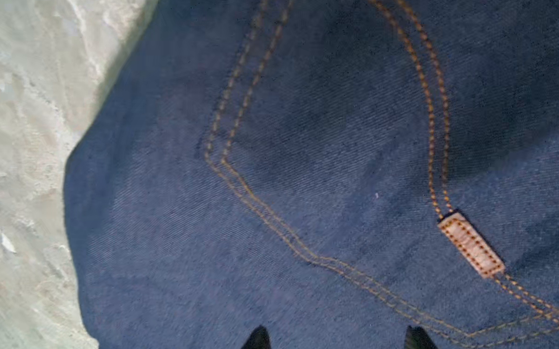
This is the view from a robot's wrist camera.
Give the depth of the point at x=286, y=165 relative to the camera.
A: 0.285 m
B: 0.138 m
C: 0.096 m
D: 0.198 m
B: 0.138 m
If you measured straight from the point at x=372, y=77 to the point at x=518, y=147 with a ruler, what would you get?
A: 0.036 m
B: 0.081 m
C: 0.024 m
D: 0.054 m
D: 0.054 m
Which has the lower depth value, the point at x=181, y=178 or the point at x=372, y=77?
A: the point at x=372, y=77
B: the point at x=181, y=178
A: the point at x=372, y=77
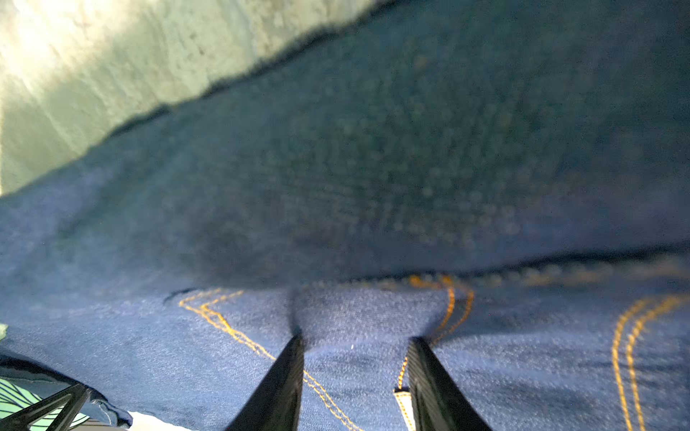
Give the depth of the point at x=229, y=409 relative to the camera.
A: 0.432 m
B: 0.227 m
B: 0.227 m
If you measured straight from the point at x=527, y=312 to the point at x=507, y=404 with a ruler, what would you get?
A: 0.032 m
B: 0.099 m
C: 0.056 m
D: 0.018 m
C: 0.056 m
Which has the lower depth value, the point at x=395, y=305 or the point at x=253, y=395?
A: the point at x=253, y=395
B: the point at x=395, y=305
A: the point at x=253, y=395
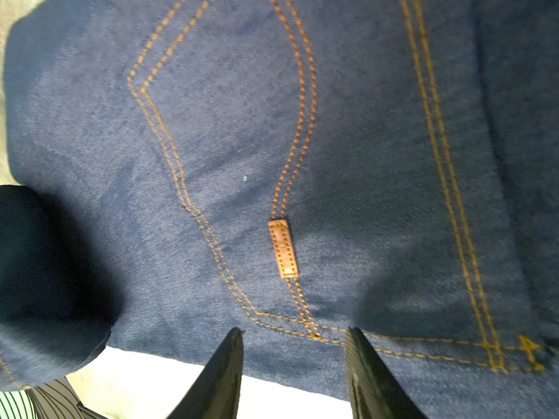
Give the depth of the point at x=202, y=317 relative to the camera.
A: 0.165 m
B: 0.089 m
A: 0.165 m
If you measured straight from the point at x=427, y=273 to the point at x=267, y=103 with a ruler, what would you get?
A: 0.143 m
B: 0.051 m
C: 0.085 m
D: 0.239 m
C: 0.085 m
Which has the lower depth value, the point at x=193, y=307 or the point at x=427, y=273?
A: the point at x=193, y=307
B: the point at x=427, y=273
B: the point at x=427, y=273
